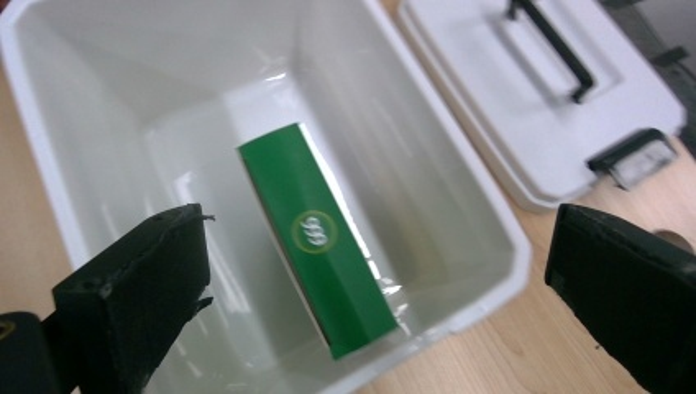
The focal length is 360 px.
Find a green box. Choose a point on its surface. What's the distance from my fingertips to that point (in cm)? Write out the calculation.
Where the fingertips would meet: pixel (375, 217), depth ≈ 11.2 cm
Green box: pixel (325, 258), depth ≈ 13.4 cm
Forward = object depth - fingertip depth = 13.4 - 11.2 = 2.2 cm
Right of the fingertips ≈ -1.7 cm
Down from the fingertips ≈ 1.7 cm
Straight-line distance = √(forward² + right² + down²) = √(2.2² + (-1.7)² + 1.7²) = 3.3 cm
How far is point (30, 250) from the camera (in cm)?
26.2
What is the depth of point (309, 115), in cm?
30.7
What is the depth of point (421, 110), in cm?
18.8
